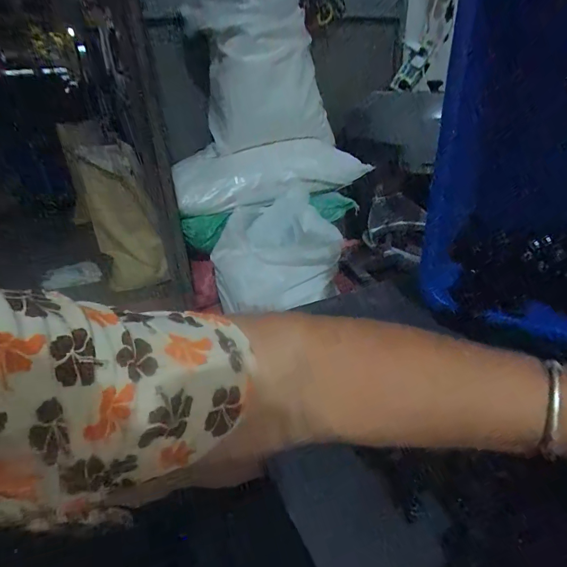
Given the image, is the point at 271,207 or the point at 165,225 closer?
the point at 271,207

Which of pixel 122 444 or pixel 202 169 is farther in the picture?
pixel 202 169

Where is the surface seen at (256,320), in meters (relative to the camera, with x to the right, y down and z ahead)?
(-0.018, 0.025, 0.248)

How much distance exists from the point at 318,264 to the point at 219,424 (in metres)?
0.861

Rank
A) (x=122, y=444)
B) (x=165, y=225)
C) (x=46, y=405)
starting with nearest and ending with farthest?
1. (x=46, y=405)
2. (x=122, y=444)
3. (x=165, y=225)

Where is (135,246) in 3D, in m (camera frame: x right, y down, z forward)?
(-0.589, -0.147, 1.487)

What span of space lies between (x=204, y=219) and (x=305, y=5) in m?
0.798

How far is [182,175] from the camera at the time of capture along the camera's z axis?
1.137 metres

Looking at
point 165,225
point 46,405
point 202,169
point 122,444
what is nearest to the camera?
point 46,405

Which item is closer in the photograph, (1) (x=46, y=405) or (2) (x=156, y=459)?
(1) (x=46, y=405)

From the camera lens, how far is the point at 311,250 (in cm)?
102.8

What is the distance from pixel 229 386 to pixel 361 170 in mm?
1131

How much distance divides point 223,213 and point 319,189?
313 mm

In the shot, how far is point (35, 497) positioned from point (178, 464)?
6.5cm

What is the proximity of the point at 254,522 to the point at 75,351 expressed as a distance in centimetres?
34.8

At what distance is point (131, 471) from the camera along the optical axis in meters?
0.182

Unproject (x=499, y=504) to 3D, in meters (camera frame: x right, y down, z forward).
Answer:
(0.157, 0.160, 0.272)

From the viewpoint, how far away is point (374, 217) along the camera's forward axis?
60.52 inches

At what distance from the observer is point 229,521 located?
15.91 inches

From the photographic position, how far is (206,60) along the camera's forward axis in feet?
3.628

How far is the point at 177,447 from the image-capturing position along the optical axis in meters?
0.185

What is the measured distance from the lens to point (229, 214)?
1.148 m

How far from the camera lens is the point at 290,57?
1.228 m
